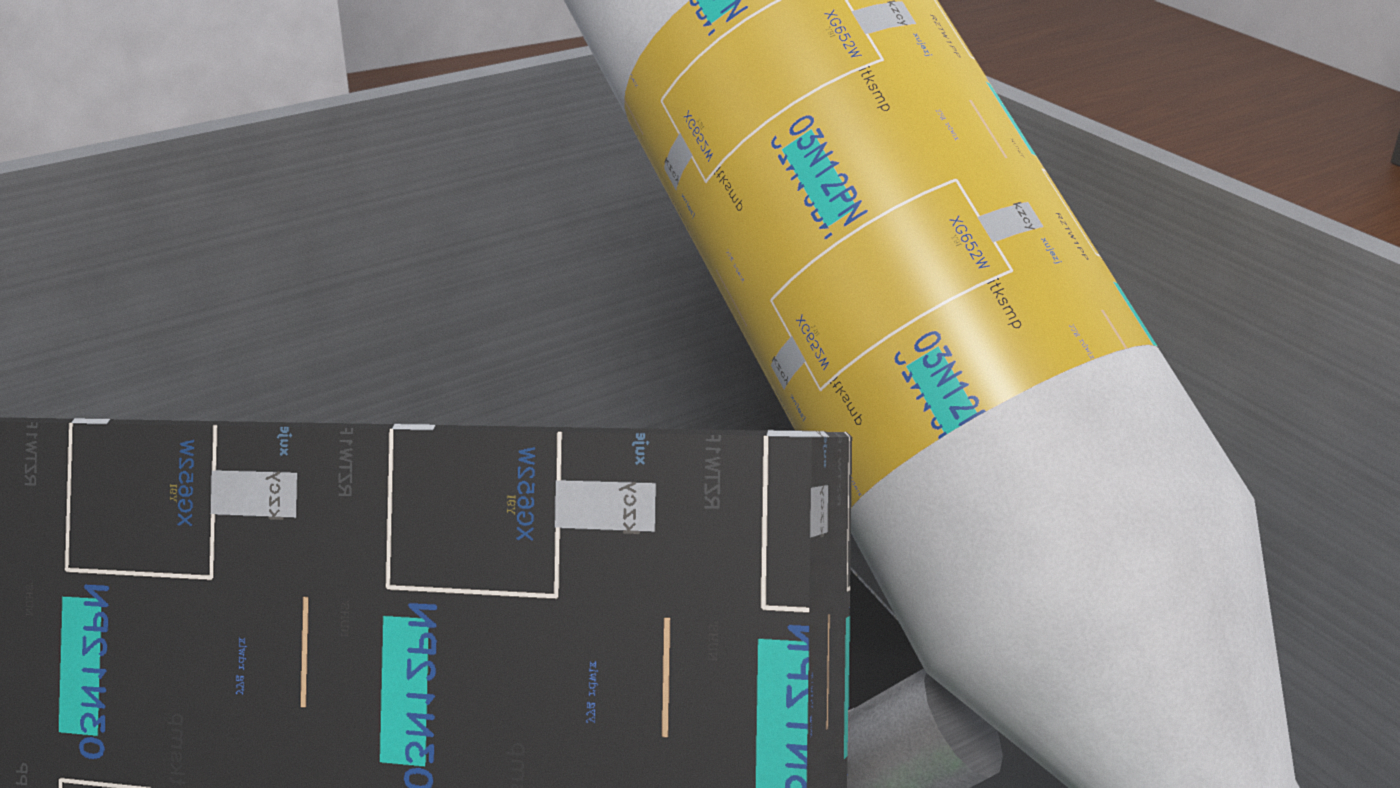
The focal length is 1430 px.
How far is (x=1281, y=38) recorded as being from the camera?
2.93 metres

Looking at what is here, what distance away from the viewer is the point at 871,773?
30.8 cm

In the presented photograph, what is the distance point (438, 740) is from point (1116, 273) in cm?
24.7

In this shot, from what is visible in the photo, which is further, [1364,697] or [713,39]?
[1364,697]

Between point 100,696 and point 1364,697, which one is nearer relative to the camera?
point 100,696

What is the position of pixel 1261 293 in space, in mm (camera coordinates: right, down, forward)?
(142, -25, 361)

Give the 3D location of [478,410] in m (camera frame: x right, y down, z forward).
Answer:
(-0.075, 0.006, 0.482)

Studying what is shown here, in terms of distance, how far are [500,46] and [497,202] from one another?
99.62 inches

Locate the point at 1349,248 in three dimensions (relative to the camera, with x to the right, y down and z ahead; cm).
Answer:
(15.3, -3.4, 33.6)

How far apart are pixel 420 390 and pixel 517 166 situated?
0.261 feet

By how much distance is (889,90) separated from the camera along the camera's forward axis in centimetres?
29.4

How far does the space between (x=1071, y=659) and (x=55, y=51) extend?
161.2 cm

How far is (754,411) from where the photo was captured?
55.9 centimetres

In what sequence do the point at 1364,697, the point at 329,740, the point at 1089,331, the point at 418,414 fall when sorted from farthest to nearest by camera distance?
the point at 418,414 > the point at 1364,697 > the point at 1089,331 > the point at 329,740

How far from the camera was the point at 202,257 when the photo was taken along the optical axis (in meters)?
0.40

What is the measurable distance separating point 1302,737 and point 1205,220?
0.14 m

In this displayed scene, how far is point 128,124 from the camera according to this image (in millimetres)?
1685

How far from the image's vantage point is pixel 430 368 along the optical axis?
463mm

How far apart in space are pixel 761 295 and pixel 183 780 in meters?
0.15

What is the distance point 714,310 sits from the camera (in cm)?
52.2

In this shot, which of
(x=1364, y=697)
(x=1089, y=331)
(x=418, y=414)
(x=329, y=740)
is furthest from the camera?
(x=418, y=414)

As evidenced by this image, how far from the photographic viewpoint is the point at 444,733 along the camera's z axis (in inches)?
9.20

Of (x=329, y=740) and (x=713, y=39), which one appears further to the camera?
(x=713, y=39)
